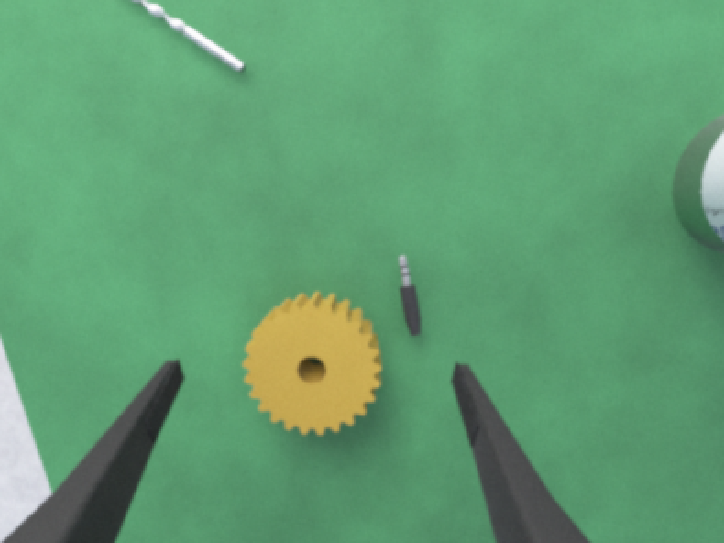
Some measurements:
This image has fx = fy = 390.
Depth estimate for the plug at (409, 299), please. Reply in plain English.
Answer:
Close to 175mm.
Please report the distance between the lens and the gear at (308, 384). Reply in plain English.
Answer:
Estimated at 166mm.
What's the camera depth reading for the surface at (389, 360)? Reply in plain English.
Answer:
Depth: 187mm.
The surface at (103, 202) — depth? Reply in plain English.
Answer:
Around 177mm.
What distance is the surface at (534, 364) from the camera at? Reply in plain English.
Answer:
It's about 186mm away.
